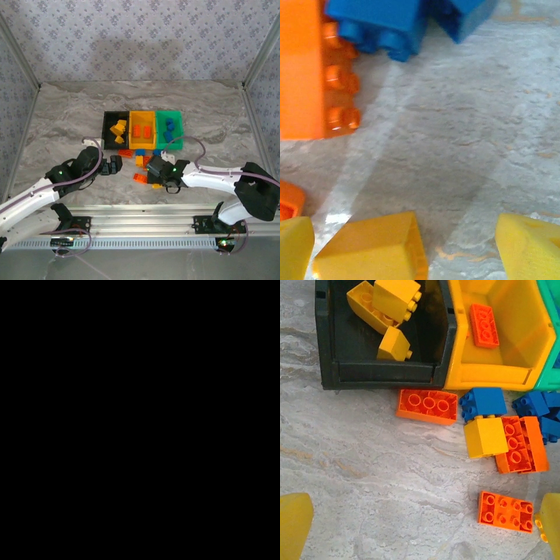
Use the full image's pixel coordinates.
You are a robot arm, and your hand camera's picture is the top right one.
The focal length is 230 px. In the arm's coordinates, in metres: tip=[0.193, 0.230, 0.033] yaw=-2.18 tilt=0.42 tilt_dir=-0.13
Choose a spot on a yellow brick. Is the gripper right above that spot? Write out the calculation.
Yellow brick: pixel (369, 251)
Where the gripper would land: (404, 226)
Error right in the picture: about -0.012 m
Error up in the picture: about -0.004 m
Picture right, in the arm's axes = (cos(yaw), sin(yaw)) = (cos(-2.18), sin(-2.18)) = (-0.572, -0.820)
Picture up, in the arm's axes = (-sin(yaw), cos(yaw)) = (0.820, -0.572)
Move = error right * picture right + error up * picture up = -0.012 * (-0.572, -0.820) + (-0.004) * (0.820, -0.572) = (0.004, 0.012) m
New position = tip + move = (0.193, 0.230) + (0.004, 0.012) = (0.197, 0.242) m
Distance to move = sqrt(0.004^2 + 0.012^2) = 0.013 m
Lined up (within 0.02 m)? 0.013 < 0.02, so yes
